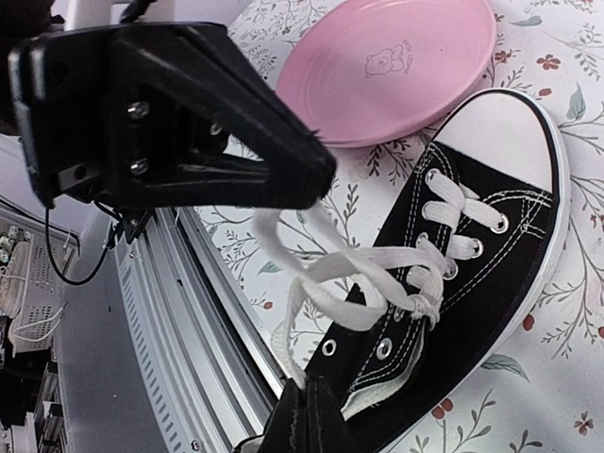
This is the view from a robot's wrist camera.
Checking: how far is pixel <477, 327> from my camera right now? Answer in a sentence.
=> From where the picture was taken, pixel <477, 327> is about 12 cm away.
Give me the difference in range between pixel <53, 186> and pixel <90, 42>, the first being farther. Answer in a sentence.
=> The extra depth of pixel <53, 186> over pixel <90, 42> is 2 cm.
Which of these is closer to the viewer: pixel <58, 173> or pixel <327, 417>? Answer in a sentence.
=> When pixel <58, 173> and pixel <327, 417> are compared by distance to the camera, the closer is pixel <327, 417>.
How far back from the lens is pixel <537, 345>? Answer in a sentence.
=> The estimated depth of pixel <537, 345> from the camera is 12 cm.
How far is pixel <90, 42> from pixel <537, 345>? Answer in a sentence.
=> The distance of pixel <90, 42> from pixel <537, 345> is about 22 cm.
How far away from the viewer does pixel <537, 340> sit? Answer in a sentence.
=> Pixel <537, 340> lies at roughly 12 cm from the camera.
